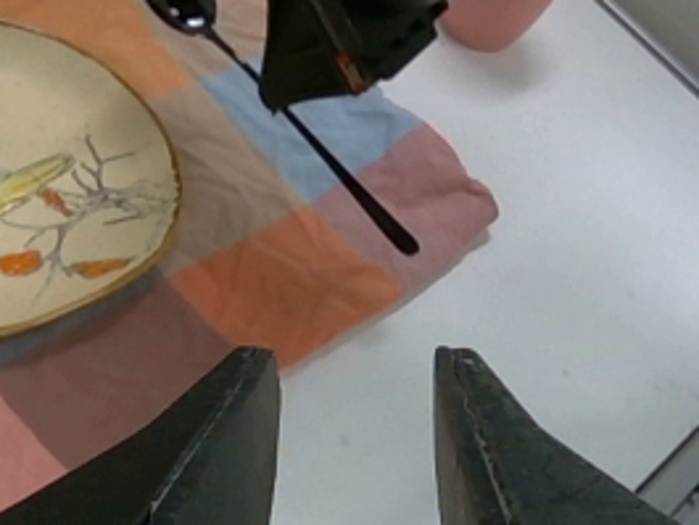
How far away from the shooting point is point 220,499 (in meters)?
0.098

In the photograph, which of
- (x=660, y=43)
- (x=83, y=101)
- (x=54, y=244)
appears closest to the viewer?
(x=54, y=244)

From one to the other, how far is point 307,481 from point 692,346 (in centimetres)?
28.1

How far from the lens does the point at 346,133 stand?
0.625 meters

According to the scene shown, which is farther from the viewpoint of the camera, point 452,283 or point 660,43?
point 660,43

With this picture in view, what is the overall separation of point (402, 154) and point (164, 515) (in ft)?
1.803

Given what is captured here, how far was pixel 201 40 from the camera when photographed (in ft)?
2.080

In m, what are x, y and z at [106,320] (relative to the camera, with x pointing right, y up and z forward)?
(-0.117, -0.028, 0.502)

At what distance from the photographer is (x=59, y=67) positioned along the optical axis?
571 millimetres

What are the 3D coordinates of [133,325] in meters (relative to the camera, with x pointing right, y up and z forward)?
(-0.105, -0.031, 0.506)

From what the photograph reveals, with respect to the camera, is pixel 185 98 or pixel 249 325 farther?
pixel 185 98

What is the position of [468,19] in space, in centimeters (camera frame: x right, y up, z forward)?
(8.4, 17.1, 72.4)

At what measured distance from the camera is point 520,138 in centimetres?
70.1

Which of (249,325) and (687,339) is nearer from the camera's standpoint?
(249,325)

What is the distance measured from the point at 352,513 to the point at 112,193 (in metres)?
0.205

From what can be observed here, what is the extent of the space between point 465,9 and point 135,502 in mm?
669

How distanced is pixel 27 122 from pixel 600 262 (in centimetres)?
35.5

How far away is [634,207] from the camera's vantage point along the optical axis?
2.297 ft

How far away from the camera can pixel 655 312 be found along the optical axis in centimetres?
64.7

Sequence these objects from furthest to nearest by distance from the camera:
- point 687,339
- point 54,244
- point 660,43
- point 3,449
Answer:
1. point 660,43
2. point 687,339
3. point 54,244
4. point 3,449

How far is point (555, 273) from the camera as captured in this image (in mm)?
637

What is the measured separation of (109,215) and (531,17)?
0.346 metres

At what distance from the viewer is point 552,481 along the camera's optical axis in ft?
0.301
